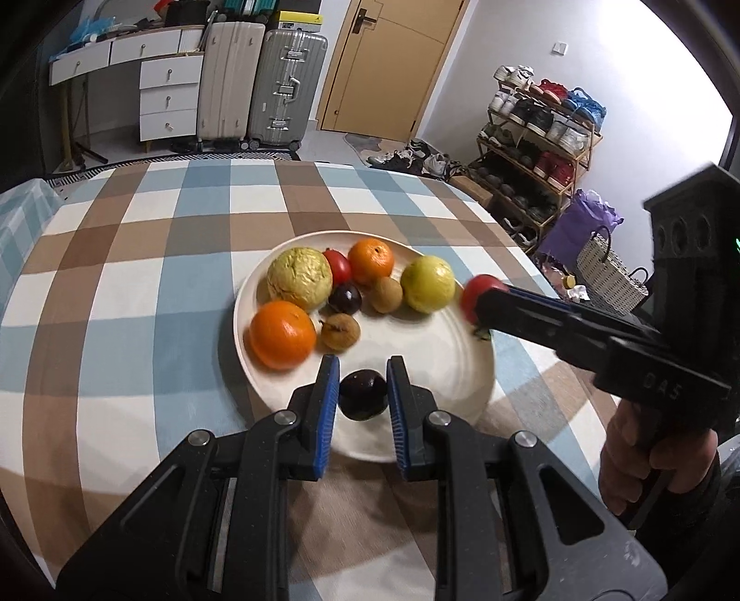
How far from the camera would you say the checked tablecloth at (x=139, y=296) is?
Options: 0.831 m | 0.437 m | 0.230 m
0.230 m
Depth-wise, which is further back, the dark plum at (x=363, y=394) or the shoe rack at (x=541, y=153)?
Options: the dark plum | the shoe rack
the shoe rack
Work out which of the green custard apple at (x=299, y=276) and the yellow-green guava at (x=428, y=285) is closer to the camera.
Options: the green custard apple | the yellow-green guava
the green custard apple
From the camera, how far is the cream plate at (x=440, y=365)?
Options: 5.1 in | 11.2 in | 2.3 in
11.2 in
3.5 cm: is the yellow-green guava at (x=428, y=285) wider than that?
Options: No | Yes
Yes
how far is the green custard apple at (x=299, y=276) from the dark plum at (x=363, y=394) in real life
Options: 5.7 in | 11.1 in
5.7 in
